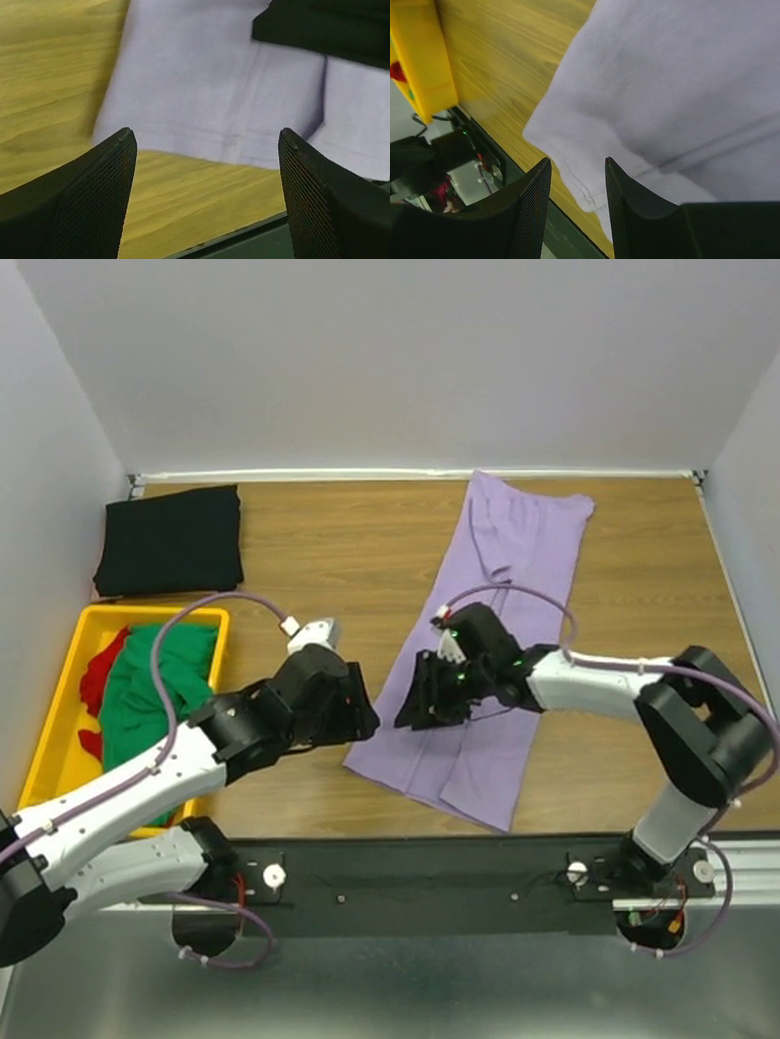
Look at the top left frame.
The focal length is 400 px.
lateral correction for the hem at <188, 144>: left by 16 mm
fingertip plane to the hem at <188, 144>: 62 mm
